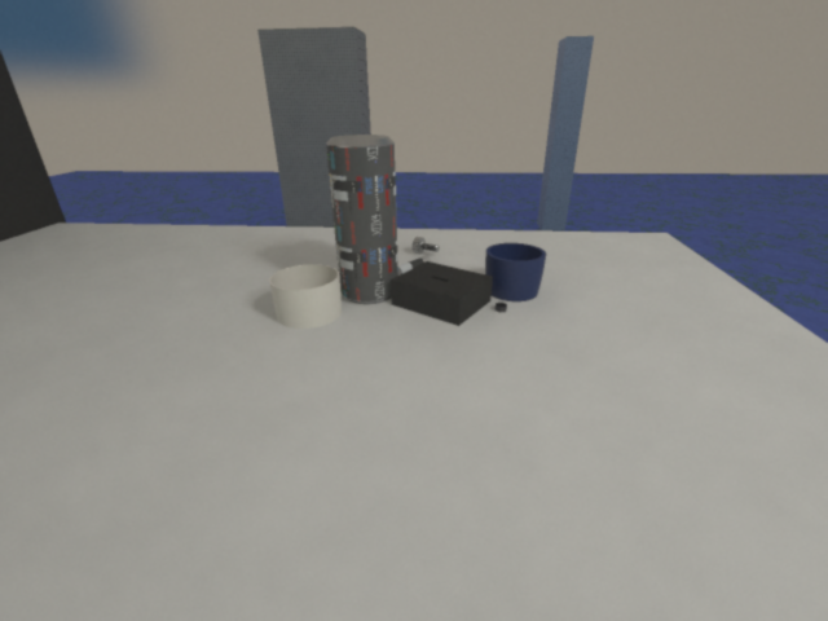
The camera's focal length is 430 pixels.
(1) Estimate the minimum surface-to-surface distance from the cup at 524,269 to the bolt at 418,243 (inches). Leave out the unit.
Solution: 3.5
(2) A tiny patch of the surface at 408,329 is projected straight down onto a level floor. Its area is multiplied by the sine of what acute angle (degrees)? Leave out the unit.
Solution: 90
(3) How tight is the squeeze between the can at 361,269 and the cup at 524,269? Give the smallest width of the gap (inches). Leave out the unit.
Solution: 3.1
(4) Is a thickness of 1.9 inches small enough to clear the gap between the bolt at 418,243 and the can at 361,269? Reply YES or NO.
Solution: YES.
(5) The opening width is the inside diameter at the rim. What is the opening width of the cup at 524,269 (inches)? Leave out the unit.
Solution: 1.8
